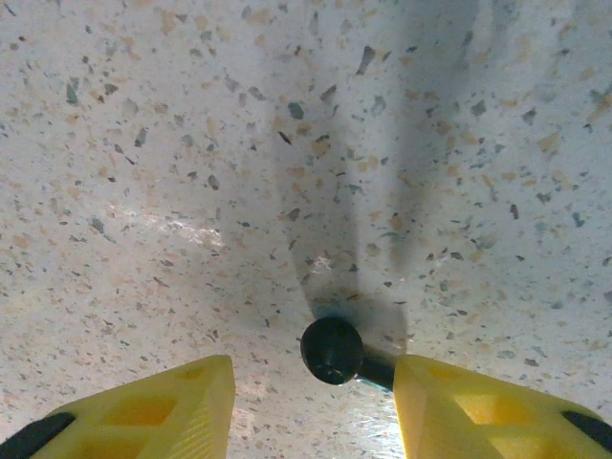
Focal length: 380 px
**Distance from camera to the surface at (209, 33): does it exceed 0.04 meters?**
Yes

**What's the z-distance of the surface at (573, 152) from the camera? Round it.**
0.07 meters

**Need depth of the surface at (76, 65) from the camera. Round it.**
0.07 meters

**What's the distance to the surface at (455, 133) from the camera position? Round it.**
0.07 meters

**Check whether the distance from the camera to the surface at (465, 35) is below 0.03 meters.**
No

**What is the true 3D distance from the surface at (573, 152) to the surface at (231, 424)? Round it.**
0.12 meters

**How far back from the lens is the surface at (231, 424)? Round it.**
0.13 meters

